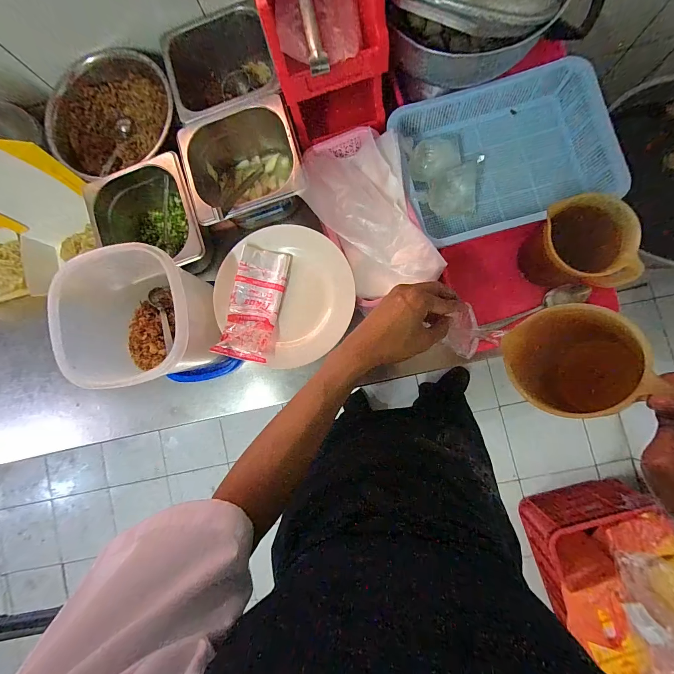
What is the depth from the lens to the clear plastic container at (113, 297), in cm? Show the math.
Opposite edges: (47, 316), (215, 316)
Physical size across the line of sight ≈ 23.7 cm
Apparent size = 215 - 47 = 168 px
Focal length ≈ 310 px
Depth = focal length * physical size / apparent size = 310 * 23.7 / 168 = 43.7 cm
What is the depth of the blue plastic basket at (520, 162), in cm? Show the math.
Opposite edges: (405, 183), (611, 121)
Physical size across the line of sight ≈ 33.0 cm
Apparent size = sqrt((611 - 405)^2 + (183 - 121)^2) = 215 px
Depth = focal length * physical size / apparent size = 310 * 33.0 / 215 = 47.6 cm
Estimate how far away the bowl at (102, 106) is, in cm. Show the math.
Opposite edges: (108, 47), (107, 175)
Physical size across the line of sight ≈ 20.6 cm
Apparent size = sqrt((108 - 107)^2 + (175 - 47)^2) = 128 px
Depth = focal length * physical size / apparent size = 310 * 20.6 / 128 = 49.9 cm
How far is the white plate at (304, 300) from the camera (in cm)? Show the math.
Opposite edges: (283, 224), (283, 370)
Physical size across the line of sight ≈ 20.3 cm
Apparent size = 370 - 224 = 146 px
Depth = focal length * physical size / apparent size = 310 * 20.3 / 146 = 43.1 cm
